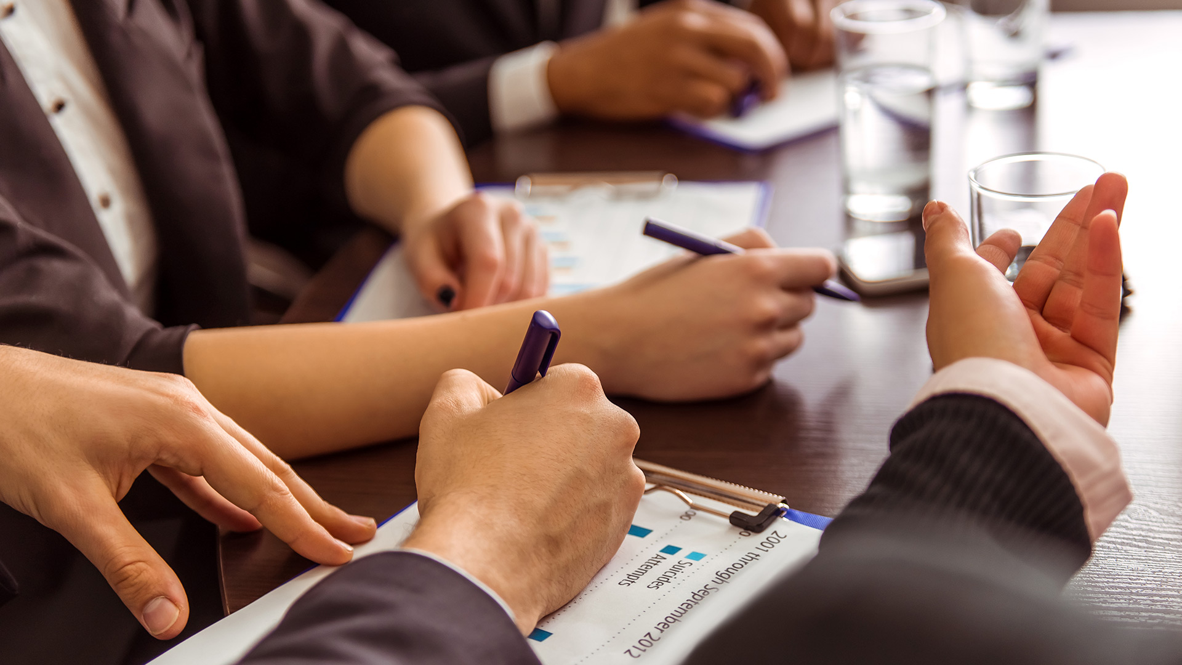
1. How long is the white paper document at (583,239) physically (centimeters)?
Approx. 31.5 cm
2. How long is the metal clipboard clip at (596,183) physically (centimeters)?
Approx. 12.4 cm
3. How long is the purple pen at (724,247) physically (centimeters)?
Approx. 13.1 cm
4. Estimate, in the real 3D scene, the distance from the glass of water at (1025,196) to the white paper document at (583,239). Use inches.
Approx. 13.3 in
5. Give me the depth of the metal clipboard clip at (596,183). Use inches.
Approx. 39.1 in
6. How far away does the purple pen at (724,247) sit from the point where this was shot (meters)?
Approx. 0.764 m
